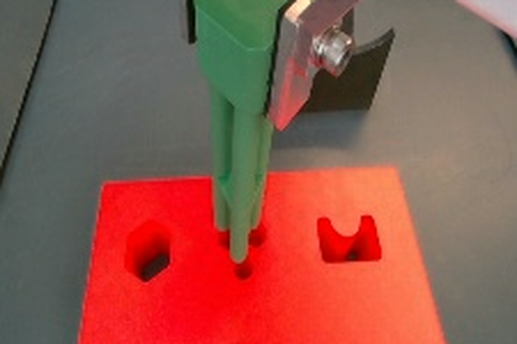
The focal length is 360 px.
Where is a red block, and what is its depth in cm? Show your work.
Pixel: (332, 303)
Edge pixels: (86, 296), (430, 296)
Size in pixels = 430 - 86 = 344 px
True size ~ 22.6 cm
Distance = focal length * true size / size in pixels = 360 * 22.6 / 344 = 23.7 cm
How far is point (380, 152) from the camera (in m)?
0.34
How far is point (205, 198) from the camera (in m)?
0.27
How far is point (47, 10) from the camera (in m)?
0.45
